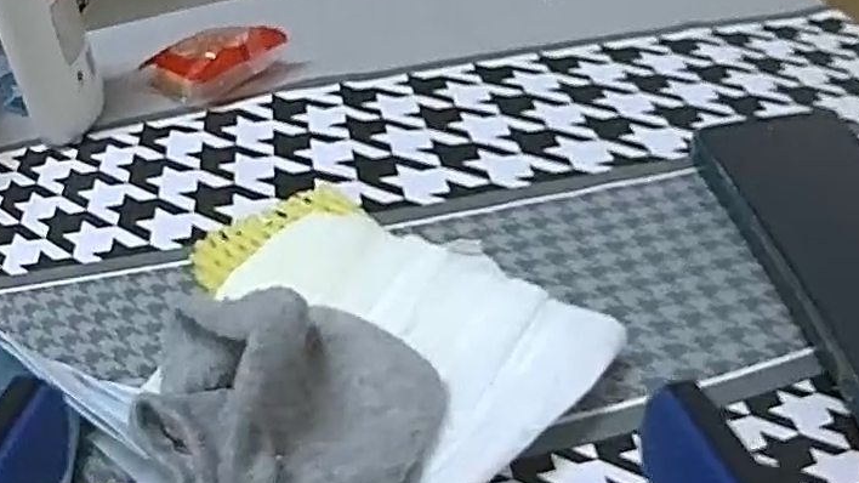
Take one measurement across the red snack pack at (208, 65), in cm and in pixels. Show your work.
Real size: about 7.9 cm
Opposite edges: (158, 91), (280, 30)
Size in pixels = sqrt((280 - 158)^2 + (91 - 30)^2) = 136 px
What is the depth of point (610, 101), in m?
0.340
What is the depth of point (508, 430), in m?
0.182
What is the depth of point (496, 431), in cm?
18.3
